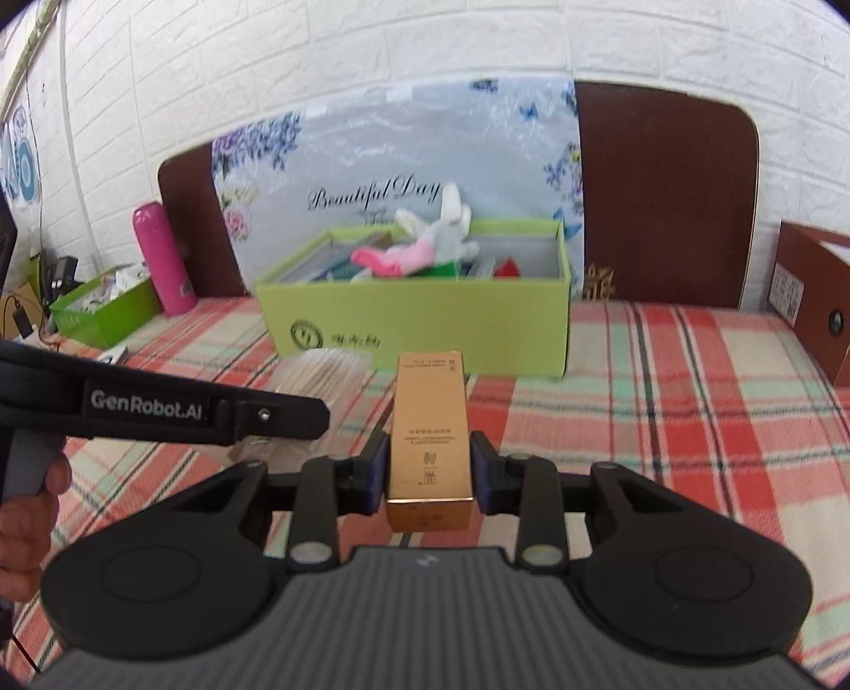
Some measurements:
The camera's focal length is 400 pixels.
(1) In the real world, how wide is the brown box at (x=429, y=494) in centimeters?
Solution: 2.7 cm
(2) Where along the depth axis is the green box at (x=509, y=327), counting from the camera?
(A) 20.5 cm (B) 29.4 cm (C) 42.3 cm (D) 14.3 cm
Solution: B
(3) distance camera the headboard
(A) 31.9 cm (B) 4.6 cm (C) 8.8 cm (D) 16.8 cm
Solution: A
